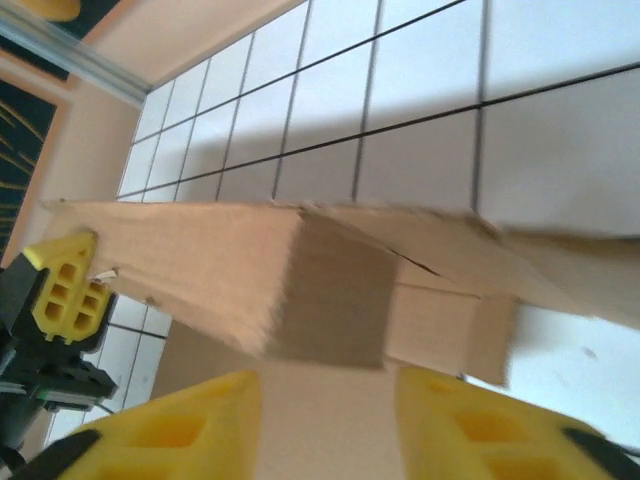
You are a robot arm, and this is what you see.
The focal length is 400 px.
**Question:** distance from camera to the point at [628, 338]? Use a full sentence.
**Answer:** From where the picture was taken, the point at [628, 338] is about 18.7 centimeters away.

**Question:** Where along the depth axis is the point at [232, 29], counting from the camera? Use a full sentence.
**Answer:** Seen from the camera, the point at [232, 29] lies at a depth of 55.9 centimeters.

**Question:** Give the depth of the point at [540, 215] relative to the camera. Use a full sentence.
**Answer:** Looking through the camera, the point at [540, 215] is about 22.7 centimeters away.

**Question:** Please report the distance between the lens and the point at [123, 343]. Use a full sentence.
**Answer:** The camera's distance to the point at [123, 343] comes out to 51.0 centimeters.

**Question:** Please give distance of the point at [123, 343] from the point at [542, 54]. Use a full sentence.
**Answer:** The straight-line distance between the point at [123, 343] and the point at [542, 54] is 53.8 centimeters.

